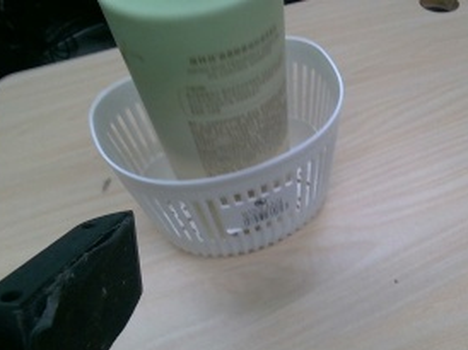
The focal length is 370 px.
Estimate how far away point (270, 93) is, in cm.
17.9
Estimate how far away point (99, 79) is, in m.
0.420
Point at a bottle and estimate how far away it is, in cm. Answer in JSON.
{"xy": [200, 46], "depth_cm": 14.3}
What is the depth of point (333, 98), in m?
0.248
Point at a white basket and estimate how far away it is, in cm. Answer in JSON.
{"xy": [222, 215], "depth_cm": 22.8}
